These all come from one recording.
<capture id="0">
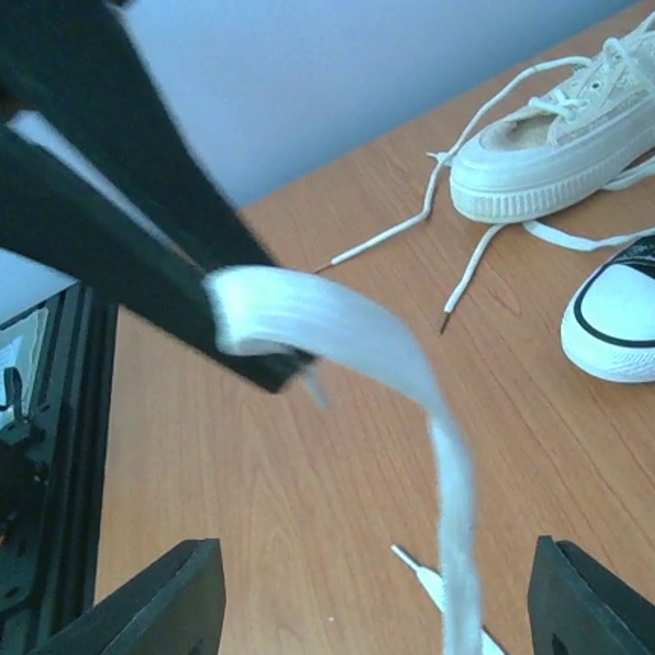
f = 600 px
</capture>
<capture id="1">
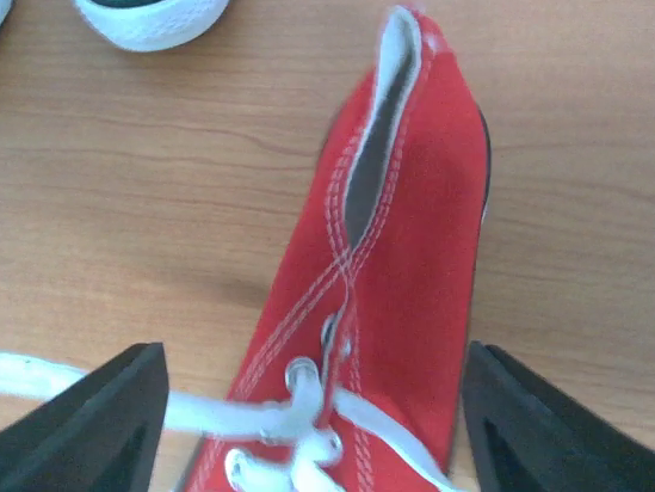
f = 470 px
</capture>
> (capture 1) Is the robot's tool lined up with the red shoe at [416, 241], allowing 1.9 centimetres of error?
No
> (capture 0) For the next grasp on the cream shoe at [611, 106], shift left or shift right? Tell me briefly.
With the gripper as reference, the cream shoe at [611, 106] sits to the right.
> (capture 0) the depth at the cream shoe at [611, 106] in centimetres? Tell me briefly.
Along the camera's viewing axis, the cream shoe at [611, 106] is 40.4 centimetres out.
